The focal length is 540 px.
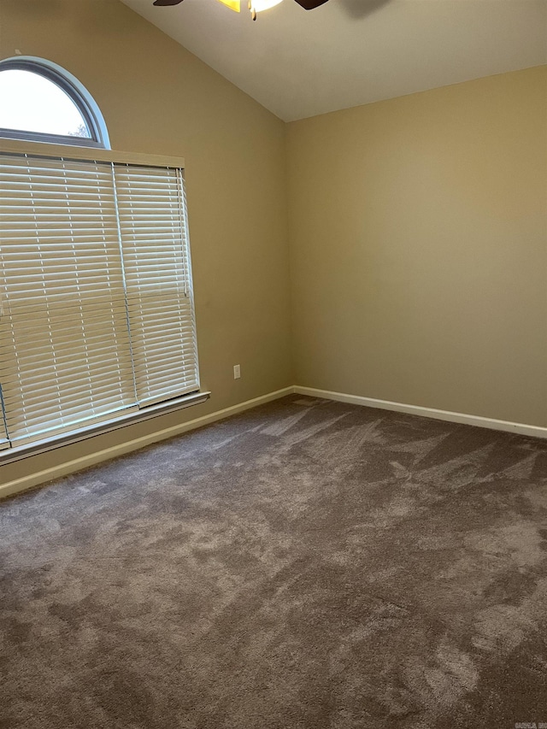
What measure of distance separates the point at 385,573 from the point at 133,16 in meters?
3.65

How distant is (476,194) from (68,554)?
3.35 m

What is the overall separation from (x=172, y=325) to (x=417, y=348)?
1.90 meters

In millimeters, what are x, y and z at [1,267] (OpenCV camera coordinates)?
(-1540, -546, 3057)

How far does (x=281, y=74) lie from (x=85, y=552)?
3471 millimetres

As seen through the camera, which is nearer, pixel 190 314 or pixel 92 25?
pixel 92 25

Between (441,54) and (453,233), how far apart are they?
1.14 metres

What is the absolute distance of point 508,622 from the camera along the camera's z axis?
1953mm

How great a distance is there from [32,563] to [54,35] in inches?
115

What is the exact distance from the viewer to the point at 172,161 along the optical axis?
383cm

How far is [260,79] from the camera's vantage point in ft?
13.5

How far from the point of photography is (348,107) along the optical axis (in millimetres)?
4242

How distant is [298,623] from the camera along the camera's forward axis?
6.55 ft

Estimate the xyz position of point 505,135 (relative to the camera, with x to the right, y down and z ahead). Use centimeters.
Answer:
(152, -150, 354)

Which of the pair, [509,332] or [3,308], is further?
[509,332]

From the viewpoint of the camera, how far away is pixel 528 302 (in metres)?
3.62

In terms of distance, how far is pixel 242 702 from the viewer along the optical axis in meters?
1.66

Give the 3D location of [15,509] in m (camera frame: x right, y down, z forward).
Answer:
(-1.43, 0.81, 3.01)

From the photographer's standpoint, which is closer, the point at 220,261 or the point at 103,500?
the point at 103,500

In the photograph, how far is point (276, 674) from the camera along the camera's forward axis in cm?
176

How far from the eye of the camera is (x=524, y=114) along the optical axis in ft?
11.3
